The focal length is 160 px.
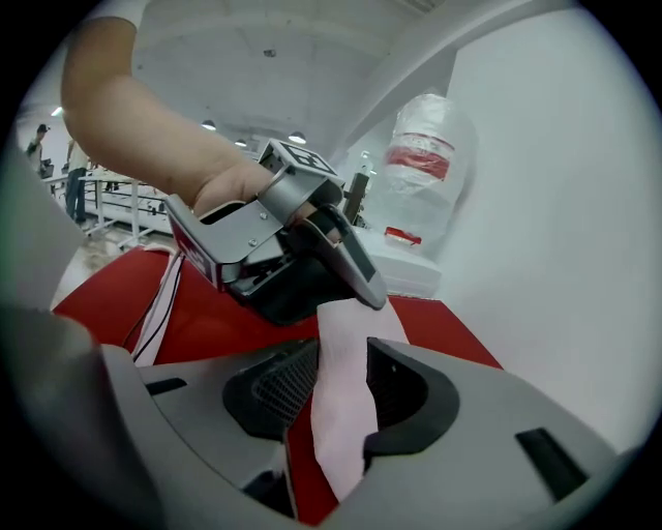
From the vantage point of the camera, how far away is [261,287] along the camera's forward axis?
12.0 cm

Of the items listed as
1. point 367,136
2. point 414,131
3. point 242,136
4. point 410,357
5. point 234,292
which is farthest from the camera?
point 242,136

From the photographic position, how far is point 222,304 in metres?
0.181

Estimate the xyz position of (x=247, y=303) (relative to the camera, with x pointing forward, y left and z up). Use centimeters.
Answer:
(12.1, 7.7, -3.5)

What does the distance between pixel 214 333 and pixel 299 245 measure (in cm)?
14.5

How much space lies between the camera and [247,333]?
0.162m

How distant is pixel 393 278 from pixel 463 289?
0.699 ft

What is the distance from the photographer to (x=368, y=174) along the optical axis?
1673 millimetres

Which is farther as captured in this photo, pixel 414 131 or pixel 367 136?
pixel 367 136

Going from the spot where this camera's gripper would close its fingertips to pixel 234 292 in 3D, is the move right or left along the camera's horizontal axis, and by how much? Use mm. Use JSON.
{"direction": "left", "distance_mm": 81}

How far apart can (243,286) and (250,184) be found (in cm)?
8.4

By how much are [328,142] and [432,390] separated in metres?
4.978

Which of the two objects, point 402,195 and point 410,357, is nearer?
point 410,357

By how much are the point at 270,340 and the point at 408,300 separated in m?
0.318

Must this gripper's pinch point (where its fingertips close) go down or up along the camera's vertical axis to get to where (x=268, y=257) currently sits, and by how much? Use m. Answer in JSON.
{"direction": "up", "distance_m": 0.057}

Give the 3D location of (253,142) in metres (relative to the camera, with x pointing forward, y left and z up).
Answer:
(3.640, 2.508, 3.614)

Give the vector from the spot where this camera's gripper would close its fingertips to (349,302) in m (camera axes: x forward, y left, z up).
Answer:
(0.027, -0.017, 0.018)

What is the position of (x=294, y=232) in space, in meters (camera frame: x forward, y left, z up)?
(0.125, 0.036, 0.026)

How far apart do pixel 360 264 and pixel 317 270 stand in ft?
0.124

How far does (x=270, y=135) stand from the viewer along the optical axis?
142.22 inches

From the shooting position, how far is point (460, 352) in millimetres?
234

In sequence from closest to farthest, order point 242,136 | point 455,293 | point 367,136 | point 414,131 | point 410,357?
1. point 410,357
2. point 414,131
3. point 455,293
4. point 367,136
5. point 242,136

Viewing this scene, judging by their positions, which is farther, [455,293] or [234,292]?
[455,293]

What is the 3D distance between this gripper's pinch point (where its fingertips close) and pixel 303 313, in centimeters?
3.5

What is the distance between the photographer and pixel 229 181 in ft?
0.346

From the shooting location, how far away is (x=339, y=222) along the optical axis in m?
0.133

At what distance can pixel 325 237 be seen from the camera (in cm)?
12.4
